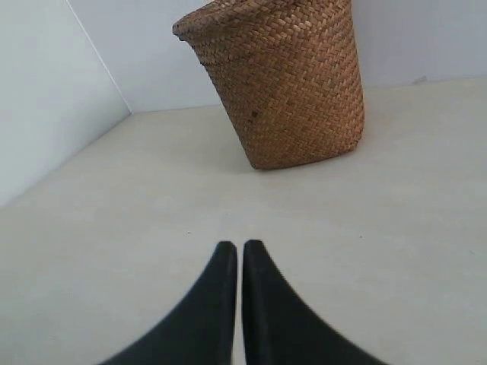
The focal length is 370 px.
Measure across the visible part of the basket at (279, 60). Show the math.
Real size ≈ 19.8 cm
Edge pixels: (216, 88), (359, 70)
Size in pixels = √((359 - 216)² + (88 - 70)²) = 144 px
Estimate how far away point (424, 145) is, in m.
0.492
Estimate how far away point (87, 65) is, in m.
1.060
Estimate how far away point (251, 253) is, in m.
0.106
